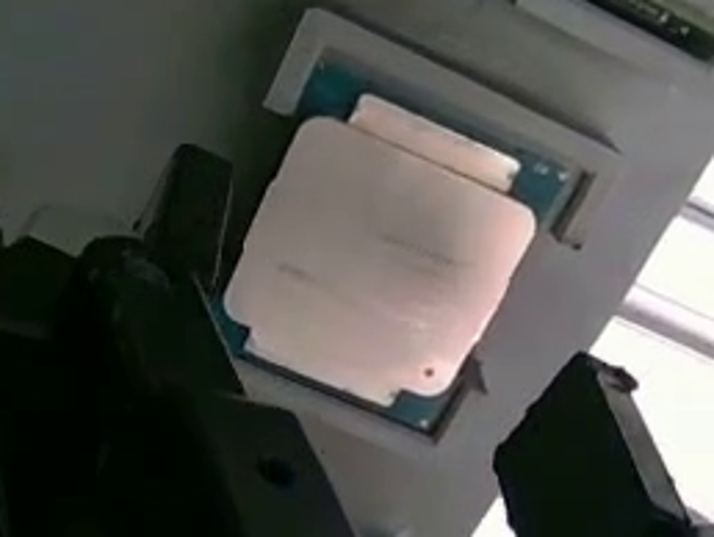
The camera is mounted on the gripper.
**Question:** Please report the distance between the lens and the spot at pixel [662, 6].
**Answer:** ~15.8 cm

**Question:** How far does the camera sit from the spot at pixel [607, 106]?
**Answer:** ~18.9 cm

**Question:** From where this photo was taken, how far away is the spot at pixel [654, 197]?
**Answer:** ~19.6 cm

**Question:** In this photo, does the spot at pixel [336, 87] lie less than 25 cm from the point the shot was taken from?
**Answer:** Yes

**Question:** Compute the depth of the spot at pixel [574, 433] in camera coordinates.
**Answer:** ~14.1 cm

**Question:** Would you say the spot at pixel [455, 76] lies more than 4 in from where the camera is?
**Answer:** Yes

